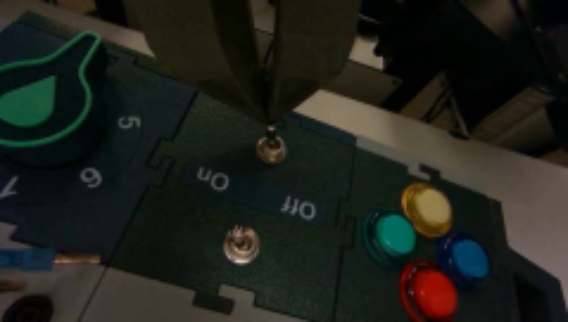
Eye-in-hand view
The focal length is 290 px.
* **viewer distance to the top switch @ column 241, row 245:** 13 cm
